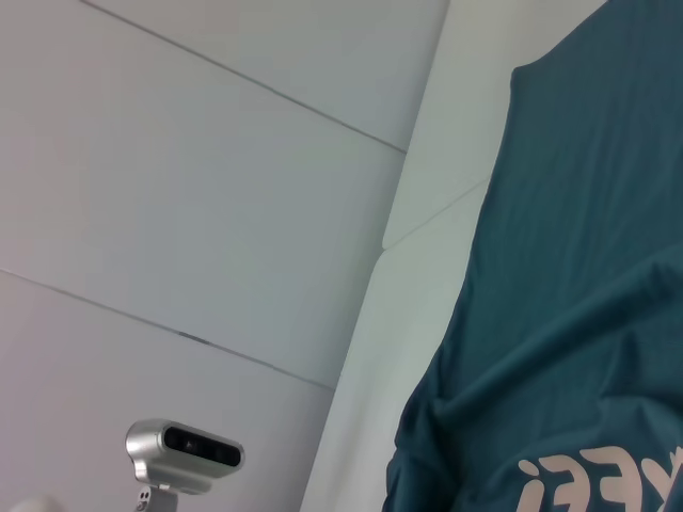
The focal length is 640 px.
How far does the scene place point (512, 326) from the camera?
1.645 feet

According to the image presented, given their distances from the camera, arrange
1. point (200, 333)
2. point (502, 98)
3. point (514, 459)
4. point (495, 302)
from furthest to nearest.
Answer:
point (200, 333) → point (502, 98) → point (495, 302) → point (514, 459)

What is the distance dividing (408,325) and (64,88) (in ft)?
1.934

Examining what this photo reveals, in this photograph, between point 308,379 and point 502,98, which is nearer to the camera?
point 502,98

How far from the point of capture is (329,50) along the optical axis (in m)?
1.059

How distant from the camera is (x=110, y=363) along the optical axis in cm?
87.0

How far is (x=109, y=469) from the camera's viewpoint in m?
0.845

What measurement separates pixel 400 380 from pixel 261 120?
1.635 feet

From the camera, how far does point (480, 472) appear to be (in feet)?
1.473

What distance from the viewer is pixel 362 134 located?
3.457 ft

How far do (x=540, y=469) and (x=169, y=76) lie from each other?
796 millimetres

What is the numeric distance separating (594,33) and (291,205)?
21.21 inches

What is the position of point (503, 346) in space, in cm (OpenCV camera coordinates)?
(12.0, 6.7, 50.4)

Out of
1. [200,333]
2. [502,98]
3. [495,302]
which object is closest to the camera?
[495,302]

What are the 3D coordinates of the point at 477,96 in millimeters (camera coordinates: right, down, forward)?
(162, -205, 815)

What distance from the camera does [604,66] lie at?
521 mm

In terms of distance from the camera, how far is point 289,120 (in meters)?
1.017

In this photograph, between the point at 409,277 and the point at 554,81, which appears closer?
the point at 554,81

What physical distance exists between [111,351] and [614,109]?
0.687 meters

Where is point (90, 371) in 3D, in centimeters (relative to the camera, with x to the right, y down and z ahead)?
(-34.0, 14.8, 86.1)

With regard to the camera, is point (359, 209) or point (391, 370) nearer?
point (391, 370)

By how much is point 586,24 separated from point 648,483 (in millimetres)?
420

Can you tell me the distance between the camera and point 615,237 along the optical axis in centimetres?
42.3
